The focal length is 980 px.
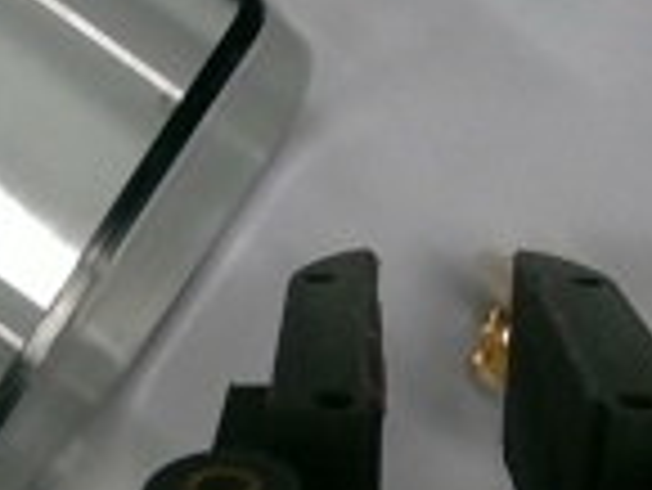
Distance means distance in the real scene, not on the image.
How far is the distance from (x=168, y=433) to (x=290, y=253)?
2.8 centimetres

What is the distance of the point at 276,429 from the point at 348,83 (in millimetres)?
57

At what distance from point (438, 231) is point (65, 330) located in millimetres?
53

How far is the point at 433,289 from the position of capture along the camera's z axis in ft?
0.39

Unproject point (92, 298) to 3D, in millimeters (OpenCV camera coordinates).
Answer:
(-19, 5, 81)

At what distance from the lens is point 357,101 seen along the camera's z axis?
0.390ft

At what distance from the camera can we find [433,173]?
0.12 m

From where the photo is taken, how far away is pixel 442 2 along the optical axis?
117mm

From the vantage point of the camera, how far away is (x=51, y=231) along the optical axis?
4.93 inches

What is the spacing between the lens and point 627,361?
0.250ft

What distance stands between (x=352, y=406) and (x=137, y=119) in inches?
2.46

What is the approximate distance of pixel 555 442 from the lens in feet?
0.26

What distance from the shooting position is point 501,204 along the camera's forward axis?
118 mm

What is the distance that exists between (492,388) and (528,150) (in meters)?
0.03

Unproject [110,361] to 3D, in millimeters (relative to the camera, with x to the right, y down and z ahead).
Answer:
(-27, 15, 123)

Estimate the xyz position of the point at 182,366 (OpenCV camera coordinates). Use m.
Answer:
(-0.018, 0.016, 0.125)

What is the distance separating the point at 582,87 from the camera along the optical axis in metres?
0.12
